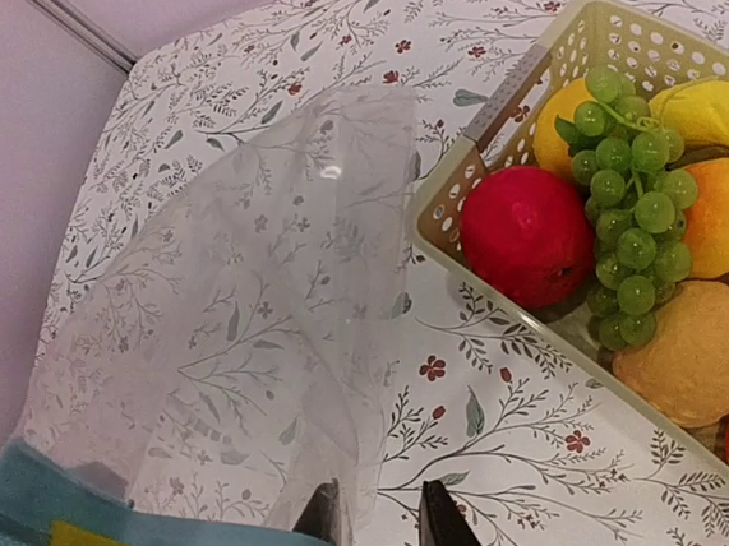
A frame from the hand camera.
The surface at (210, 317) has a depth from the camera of 35.2 cm.
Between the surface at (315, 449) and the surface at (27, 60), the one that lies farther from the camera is the surface at (27, 60).
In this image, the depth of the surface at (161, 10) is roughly 53.8 cm.
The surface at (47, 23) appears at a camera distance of 50.2 cm.
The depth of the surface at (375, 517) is 26.2 cm.
